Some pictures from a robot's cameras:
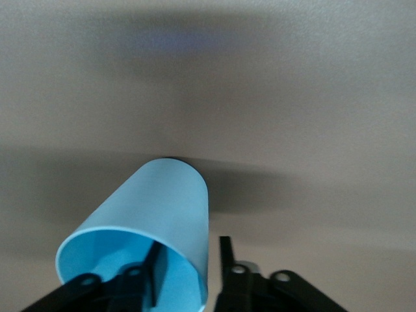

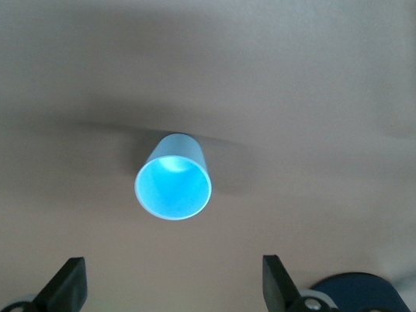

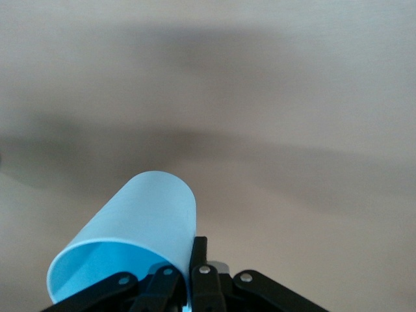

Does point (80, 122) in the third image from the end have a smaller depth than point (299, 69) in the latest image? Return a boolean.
true
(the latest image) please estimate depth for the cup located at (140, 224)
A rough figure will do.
0.12 meters
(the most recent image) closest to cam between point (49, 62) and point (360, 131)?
point (360, 131)
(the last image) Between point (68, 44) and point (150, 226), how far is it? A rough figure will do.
0.26 meters
